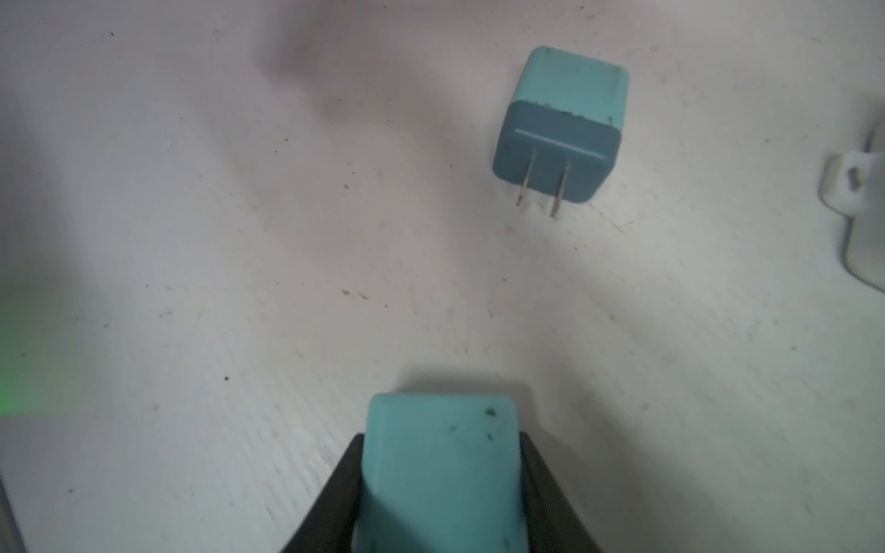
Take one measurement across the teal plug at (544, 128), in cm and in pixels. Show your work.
Real span ≈ 4.0 cm
Edges: (505, 117), (617, 150)
Span in the image = √((617 − 505)² + (150 − 117)²) = 117 px
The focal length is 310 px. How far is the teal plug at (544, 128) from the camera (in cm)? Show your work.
Depth = focal length × real span ÷ span in the image = 310 × 4.0 ÷ 117 = 10.6 cm
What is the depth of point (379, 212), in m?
0.128
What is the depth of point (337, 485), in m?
0.072
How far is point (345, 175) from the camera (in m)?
0.133
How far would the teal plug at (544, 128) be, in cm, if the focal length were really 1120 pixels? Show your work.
Depth = focal length × real span ÷ span in the image = 1120 × 4.0 ÷ 117 = 38.3 cm
